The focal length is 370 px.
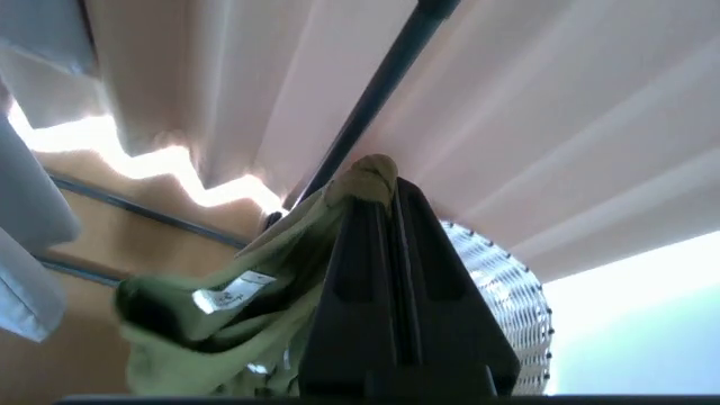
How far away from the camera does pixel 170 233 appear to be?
2.417ft

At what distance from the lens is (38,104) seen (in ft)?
2.17

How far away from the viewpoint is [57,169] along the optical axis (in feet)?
2.29

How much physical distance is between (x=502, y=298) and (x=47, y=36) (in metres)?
0.79

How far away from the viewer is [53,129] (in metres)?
0.71

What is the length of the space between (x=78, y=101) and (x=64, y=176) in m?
0.14

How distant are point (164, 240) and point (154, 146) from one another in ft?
0.66

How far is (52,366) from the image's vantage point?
1.938 feet

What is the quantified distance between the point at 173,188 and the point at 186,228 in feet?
0.30

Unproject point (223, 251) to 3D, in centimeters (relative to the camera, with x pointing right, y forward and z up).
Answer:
(-28.8, 77.7, -9.8)

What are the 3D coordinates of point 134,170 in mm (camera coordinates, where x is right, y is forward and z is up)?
(-464, 750, 72)

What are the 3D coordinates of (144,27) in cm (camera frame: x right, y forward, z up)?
(-30.8, 51.8, 25.5)

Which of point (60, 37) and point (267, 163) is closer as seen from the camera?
point (60, 37)

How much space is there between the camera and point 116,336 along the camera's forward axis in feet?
2.10

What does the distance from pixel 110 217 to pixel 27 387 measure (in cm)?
29.5

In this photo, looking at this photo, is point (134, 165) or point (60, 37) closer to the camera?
point (60, 37)

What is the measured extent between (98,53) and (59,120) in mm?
273

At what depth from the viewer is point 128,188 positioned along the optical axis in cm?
72.8

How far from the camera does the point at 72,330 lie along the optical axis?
0.61 metres

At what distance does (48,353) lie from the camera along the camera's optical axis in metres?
0.59
